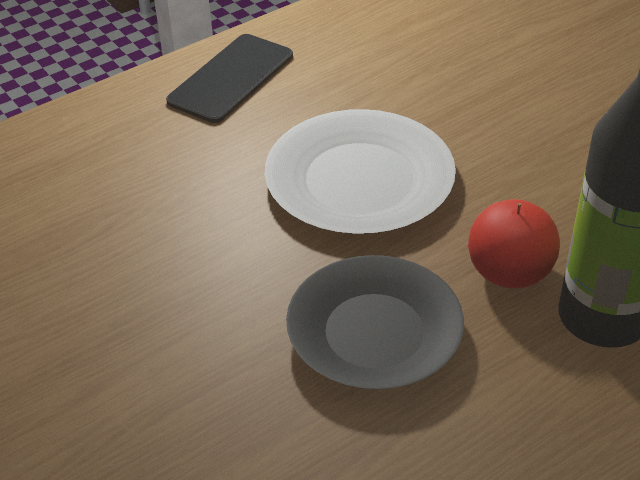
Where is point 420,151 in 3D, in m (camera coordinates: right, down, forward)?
(0.098, -0.086, 1.038)

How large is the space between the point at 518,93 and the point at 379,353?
0.39m

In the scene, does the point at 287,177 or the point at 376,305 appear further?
the point at 287,177

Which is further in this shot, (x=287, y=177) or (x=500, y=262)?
(x=287, y=177)

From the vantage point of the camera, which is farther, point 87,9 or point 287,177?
point 87,9

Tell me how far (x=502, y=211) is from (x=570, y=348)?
125 millimetres

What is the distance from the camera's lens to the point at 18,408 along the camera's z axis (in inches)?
33.01

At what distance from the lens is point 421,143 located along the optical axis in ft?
3.42

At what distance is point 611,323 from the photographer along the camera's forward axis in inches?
33.43

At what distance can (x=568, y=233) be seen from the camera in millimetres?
966

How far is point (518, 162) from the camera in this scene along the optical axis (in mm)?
1039

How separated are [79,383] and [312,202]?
276 mm

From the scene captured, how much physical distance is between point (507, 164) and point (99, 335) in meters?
0.42

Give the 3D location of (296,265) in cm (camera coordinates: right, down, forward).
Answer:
(-2.1, 2.3, 94.5)

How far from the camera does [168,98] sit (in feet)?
3.65

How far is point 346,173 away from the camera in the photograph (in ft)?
3.37

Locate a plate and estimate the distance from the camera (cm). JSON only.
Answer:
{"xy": [375, 322], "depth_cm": 88.9}

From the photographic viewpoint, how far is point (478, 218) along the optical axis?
0.90m
